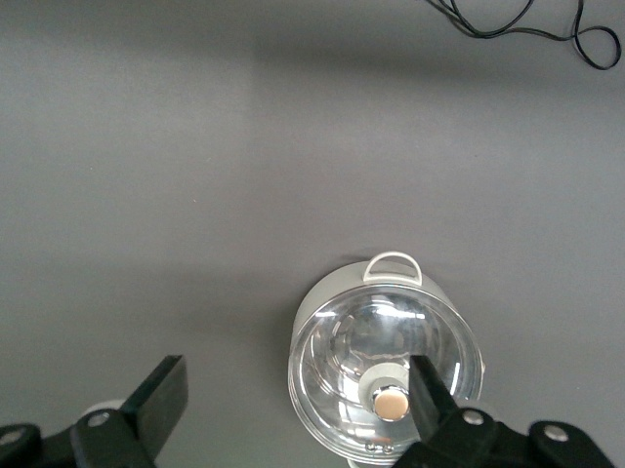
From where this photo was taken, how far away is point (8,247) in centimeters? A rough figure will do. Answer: 59
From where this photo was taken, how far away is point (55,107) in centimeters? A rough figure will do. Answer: 55
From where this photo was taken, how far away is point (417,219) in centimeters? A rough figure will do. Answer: 57
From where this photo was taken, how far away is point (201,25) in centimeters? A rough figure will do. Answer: 53
